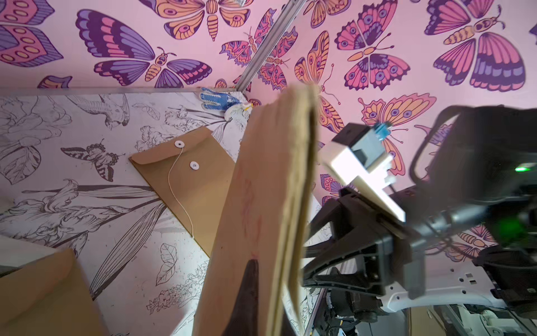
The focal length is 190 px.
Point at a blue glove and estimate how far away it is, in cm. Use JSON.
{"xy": [217, 100], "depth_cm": 67.2}
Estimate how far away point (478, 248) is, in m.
0.56
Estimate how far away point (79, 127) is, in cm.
37.6
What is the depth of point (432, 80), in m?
0.52
